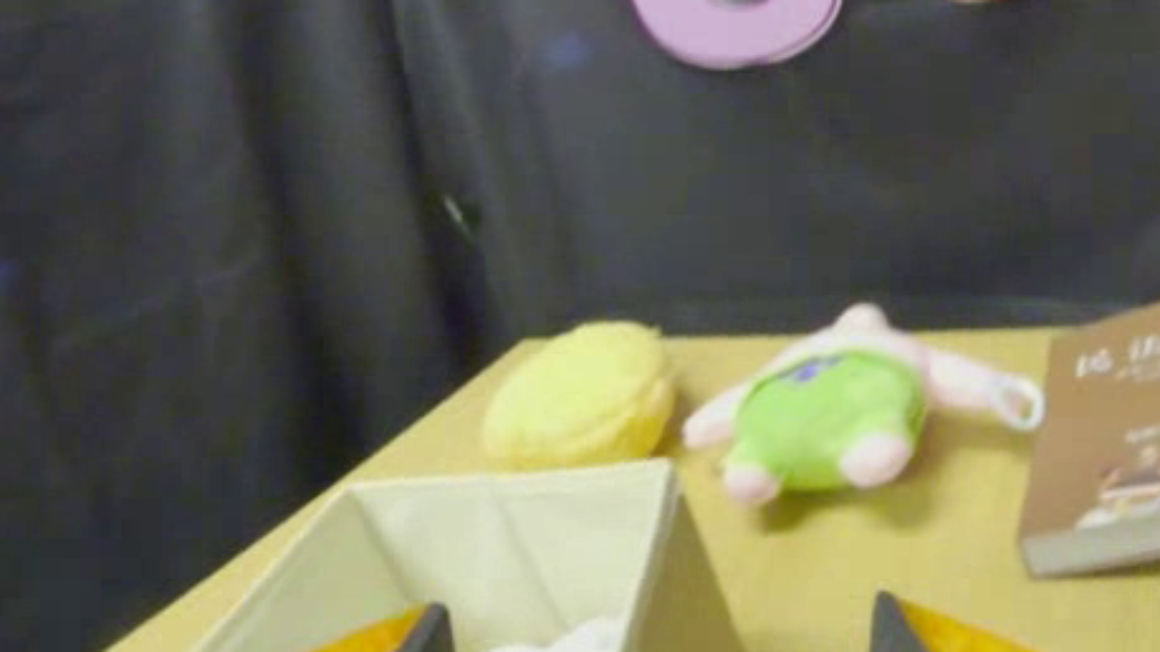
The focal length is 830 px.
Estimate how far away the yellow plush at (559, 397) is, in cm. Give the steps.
Actual span: about 15.7 cm
Endpoints: (487, 406), (675, 385)
Span in pixels = sqrt((675 - 487)^2 + (406 - 385)^2) = 189 px
Distance = focal length * actual span / span in pixels = 830 * 15.7 / 189 = 68.9 cm
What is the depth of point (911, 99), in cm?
85.2
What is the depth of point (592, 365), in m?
0.689
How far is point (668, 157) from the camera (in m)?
1.025
